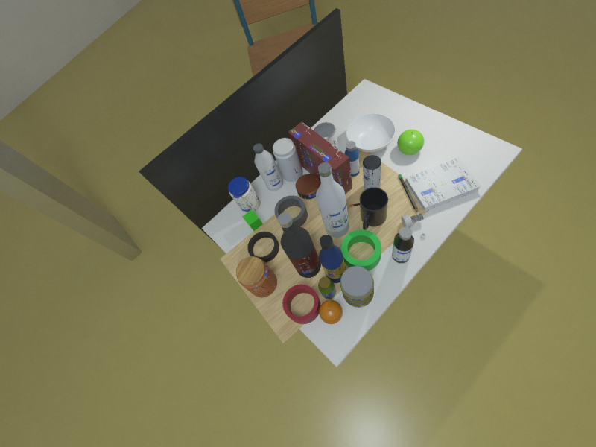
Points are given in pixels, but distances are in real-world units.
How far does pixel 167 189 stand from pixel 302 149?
0.462 metres

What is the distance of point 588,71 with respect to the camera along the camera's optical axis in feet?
5.915

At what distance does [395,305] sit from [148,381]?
1.225m

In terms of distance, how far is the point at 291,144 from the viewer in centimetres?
97.5

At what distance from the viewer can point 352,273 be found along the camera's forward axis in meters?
0.789

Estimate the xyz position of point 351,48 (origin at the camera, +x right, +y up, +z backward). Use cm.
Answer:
(39.4, 129.3, -232.3)

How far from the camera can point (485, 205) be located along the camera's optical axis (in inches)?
61.49

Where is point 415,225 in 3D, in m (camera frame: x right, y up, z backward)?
(0.348, -0.006, -0.931)

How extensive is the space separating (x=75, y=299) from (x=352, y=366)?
1.589 m

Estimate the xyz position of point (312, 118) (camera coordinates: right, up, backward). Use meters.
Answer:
(0.063, 0.452, -1.354)

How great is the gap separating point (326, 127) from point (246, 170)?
38.3 cm

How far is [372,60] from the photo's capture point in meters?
2.217

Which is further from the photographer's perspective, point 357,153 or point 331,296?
point 357,153

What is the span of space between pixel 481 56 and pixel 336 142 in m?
1.640

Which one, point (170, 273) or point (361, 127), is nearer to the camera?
point (361, 127)

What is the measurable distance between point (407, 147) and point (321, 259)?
19.26 inches

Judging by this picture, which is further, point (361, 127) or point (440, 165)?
point (361, 127)

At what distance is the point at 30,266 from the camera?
1990 millimetres

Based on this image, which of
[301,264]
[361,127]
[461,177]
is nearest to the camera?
[301,264]

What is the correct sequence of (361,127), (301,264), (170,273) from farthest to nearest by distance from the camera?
(170,273) > (361,127) > (301,264)

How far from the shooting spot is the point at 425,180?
962mm

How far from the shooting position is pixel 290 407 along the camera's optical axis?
1.329 meters

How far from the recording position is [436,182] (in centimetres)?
95.2
